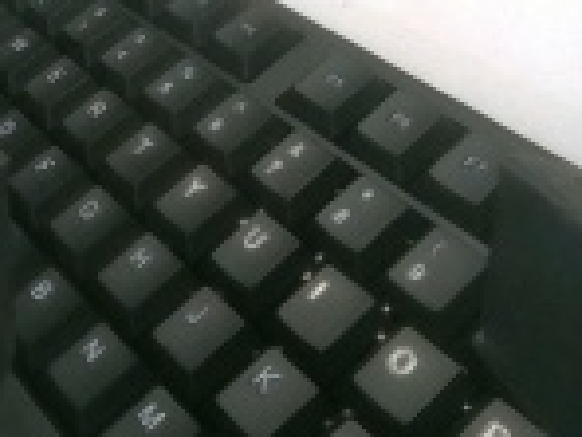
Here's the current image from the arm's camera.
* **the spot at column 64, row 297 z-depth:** 16.9 centimetres.
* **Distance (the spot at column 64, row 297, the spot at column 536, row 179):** 10.5 centimetres.
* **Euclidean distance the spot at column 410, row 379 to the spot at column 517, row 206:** 5.9 centimetres.
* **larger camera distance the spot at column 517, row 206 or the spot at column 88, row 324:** The spot at column 88, row 324.
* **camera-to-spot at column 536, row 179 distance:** 9.4 centimetres.
